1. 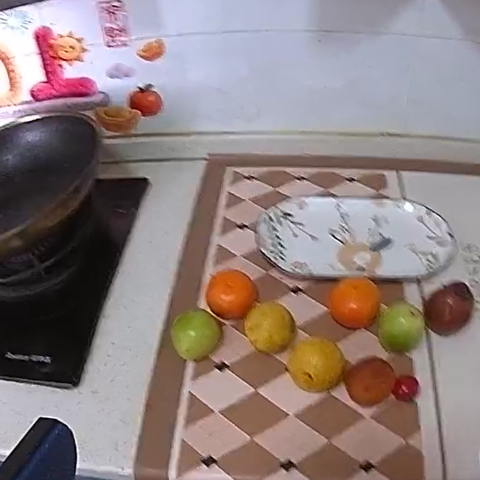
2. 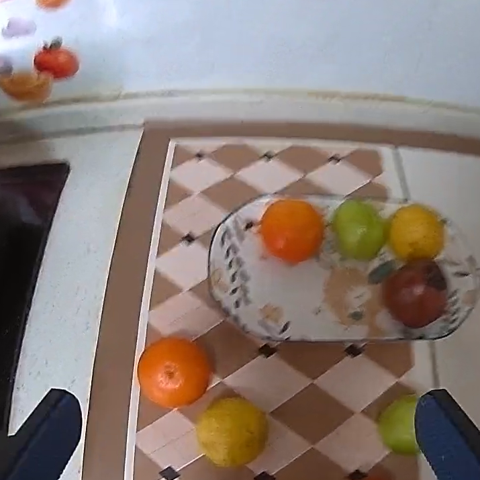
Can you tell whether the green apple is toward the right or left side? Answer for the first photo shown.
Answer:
Right
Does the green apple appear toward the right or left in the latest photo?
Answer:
Right
